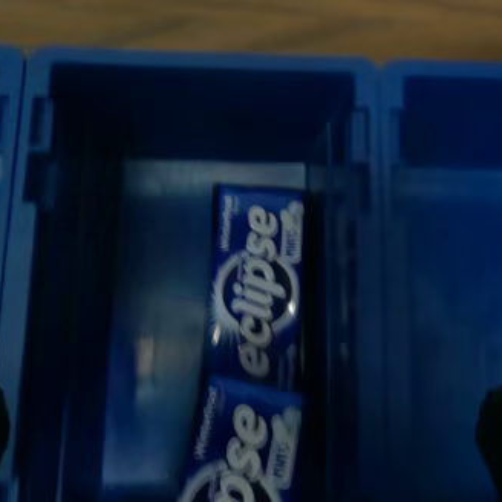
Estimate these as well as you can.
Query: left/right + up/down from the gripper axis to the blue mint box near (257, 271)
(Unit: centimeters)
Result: right 0.1 and down 2.8
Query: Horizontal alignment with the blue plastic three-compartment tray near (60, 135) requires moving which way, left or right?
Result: left
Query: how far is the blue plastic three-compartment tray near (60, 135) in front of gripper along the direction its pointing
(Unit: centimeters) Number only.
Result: 6.7
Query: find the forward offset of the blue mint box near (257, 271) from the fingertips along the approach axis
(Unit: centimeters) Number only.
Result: 8.4
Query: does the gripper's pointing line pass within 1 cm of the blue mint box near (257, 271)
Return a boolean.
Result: false
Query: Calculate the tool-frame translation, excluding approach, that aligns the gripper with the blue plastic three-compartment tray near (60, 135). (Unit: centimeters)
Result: left 5.7 and up 2.9
